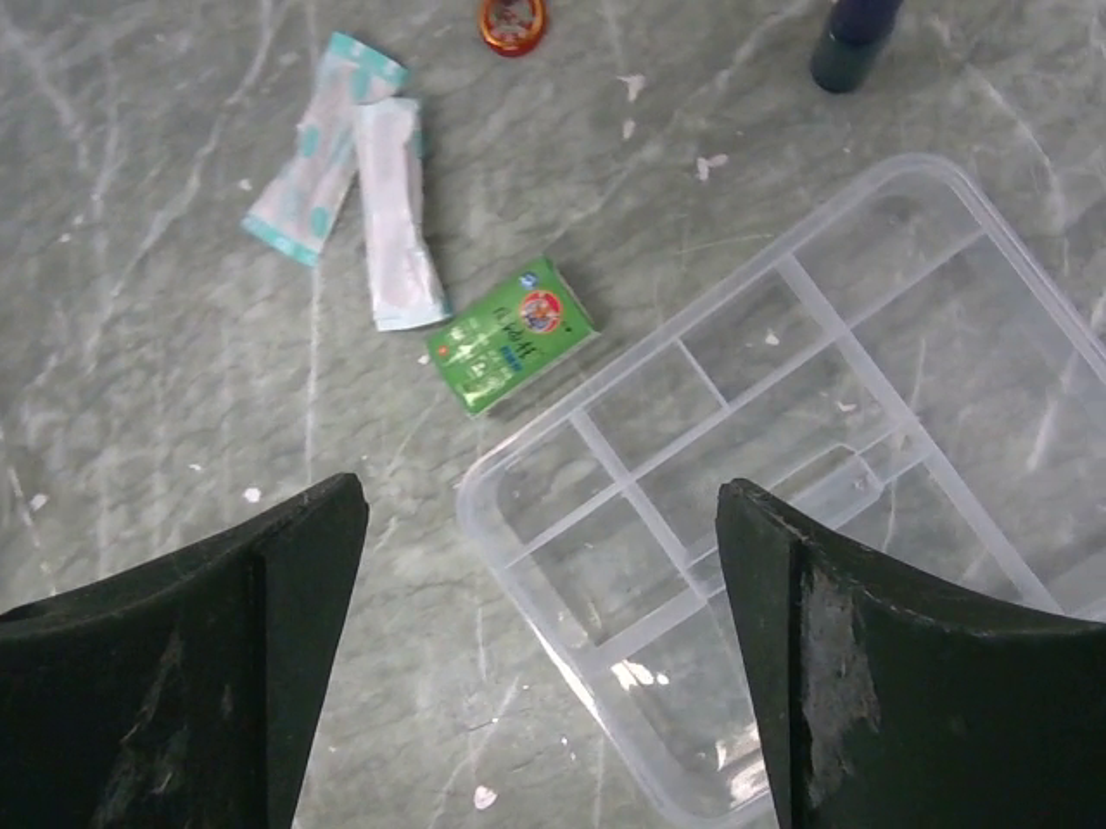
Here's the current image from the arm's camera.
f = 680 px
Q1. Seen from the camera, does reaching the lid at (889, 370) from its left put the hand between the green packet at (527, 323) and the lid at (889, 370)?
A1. yes

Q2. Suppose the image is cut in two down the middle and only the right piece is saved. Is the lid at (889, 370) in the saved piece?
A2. yes

